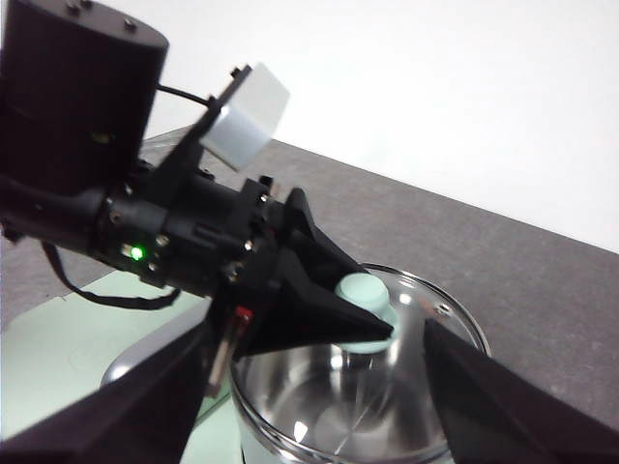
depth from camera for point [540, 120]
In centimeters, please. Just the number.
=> 59.1
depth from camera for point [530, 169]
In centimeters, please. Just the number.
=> 62.8
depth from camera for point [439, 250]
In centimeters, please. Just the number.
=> 60.6
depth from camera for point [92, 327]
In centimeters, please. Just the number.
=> 35.8
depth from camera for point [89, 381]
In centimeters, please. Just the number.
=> 31.4
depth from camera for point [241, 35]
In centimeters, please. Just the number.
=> 87.8
